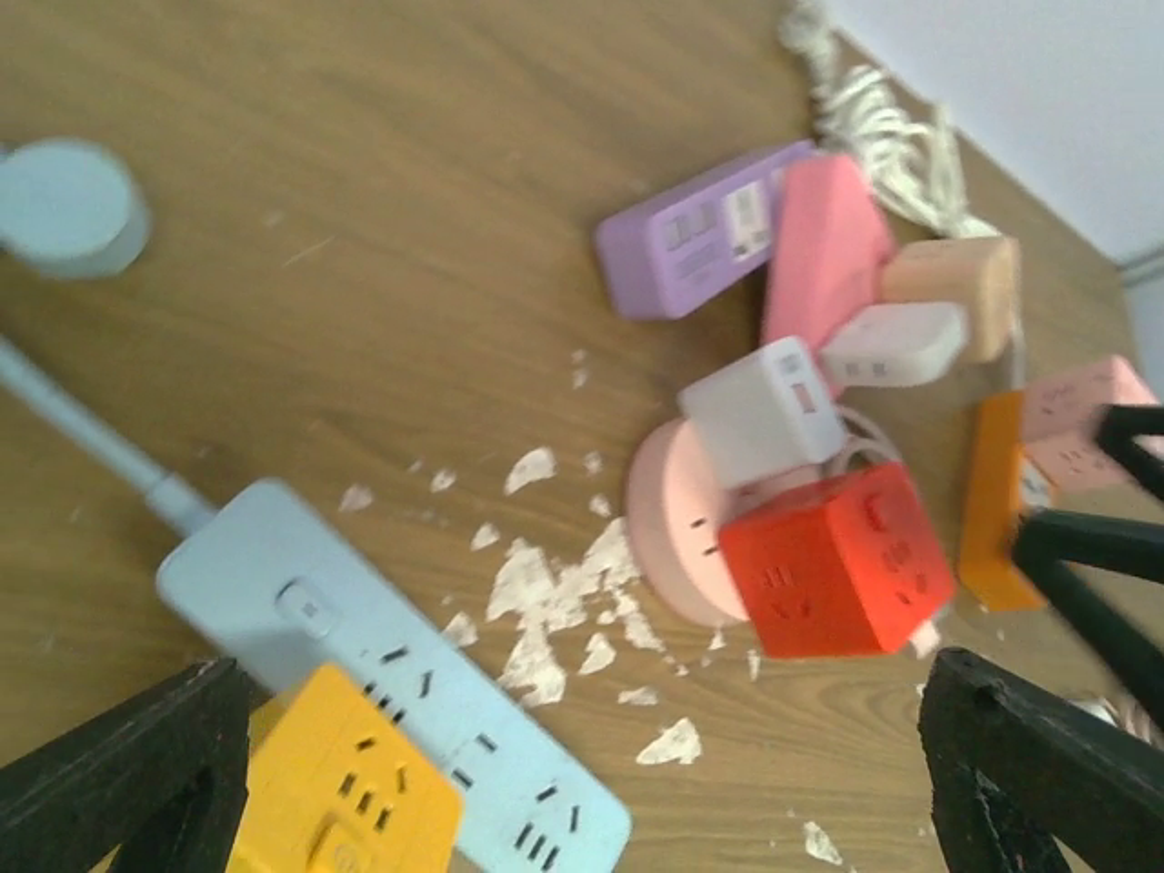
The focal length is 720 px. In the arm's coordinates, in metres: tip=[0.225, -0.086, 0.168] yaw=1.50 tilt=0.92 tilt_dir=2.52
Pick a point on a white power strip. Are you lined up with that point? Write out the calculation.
White power strip: pixel (264, 581)
Going straight down, the gripper lands at: (336, 687)
Gap right in the picture ≈ -0.018 m
Gap up in the picture ≈ 0.029 m
Picture right, in the arm's axes = (cos(yaw), sin(yaw)) = (cos(1.50), sin(1.50)) = (0.071, 0.997)
Picture up, in the arm's axes = (-sin(yaw), cos(yaw)) = (-0.997, 0.071)
Move = gap right × picture right + gap up × picture up = -0.018 × (0.071, 0.997) + 0.029 × (-0.997, 0.071) = (-0.030, -0.016) m
Goal = tip + move = (0.225, -0.086) + (-0.030, -0.016) = (0.195, -0.102) m
Distance to move = √((-0.030)² + (-0.016)²) = 0.034 m
Lined up (within 0.02 m)? 0.034 ≥ 0.02, so no
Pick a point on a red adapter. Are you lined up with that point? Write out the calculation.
Red adapter: pixel (839, 568)
Going straight down, the gripper lands at: (336, 687)
Gap right in the picture ≈ 0.164 m
Gap up in the picture ≈ 0.037 m
Picture right, in the arm's axes = (cos(yaw), sin(yaw)) = (cos(1.50), sin(1.50)) = (0.071, 0.997)
Picture up, in the arm's axes = (-sin(yaw), cos(yaw)) = (-0.997, 0.071)
Move = gap right × picture right + gap up × picture up = 0.164 × (0.071, 0.997) + 0.037 × (-0.997, 0.071) = (-0.025, 0.166) m
Goal = tip + move = (0.225, -0.086) + (-0.025, 0.166) = (0.200, 0.080) m
Distance to move = √((-0.025)² + 0.166²) = 0.168 m
Lined up (within 0.02 m)? 0.168 ≥ 0.02, so no
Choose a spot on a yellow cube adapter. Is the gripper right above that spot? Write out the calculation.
Yellow cube adapter: pixel (1008, 486)
Going straight down, the gripper lands at: (336, 687)
Gap right in the picture ≈ 0.415 m
Gap up in the picture ≈ 0.109 m
Picture right, in the arm's axes = (cos(yaw), sin(yaw)) = (cos(1.50), sin(1.50)) = (0.071, 0.997)
Picture up, in the arm's axes = (-sin(yaw), cos(yaw)) = (-0.997, 0.071)
Move = gap right × picture right + gap up × picture up = 0.415 × (0.071, 0.997) + 0.109 × (-0.997, 0.071) = (-0.079, 0.421) m
Goal = tip + move = (0.225, -0.086) + (-0.079, 0.421) = (0.146, 0.335) m
Distance to move = √((-0.079)² + 0.421²) = 0.428 m
Lined up (within 0.02 m)? 0.428 ≥ 0.02, so no
